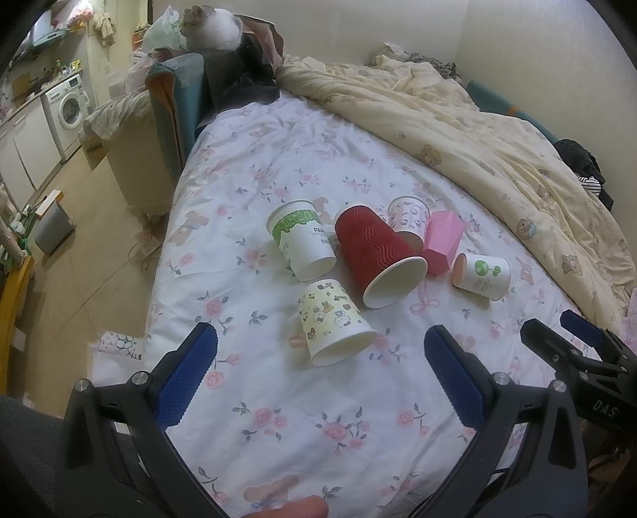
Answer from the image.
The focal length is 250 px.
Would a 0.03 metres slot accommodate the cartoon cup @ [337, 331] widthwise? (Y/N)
N
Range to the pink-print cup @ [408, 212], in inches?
12.9 inches
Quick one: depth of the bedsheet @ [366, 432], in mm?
196 millimetres
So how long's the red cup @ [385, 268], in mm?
131 millimetres
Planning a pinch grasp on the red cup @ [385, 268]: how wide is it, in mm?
71 millimetres
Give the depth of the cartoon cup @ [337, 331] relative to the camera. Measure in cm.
20.4 centimetres
